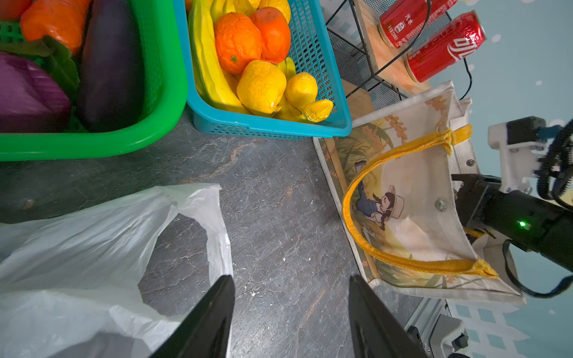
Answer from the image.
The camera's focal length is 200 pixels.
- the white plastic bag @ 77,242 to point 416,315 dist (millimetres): 638
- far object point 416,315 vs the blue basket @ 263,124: point 416,315
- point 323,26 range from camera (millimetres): 381
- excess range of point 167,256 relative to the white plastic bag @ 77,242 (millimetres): 56
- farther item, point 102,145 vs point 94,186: point 94,186
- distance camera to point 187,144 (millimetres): 274
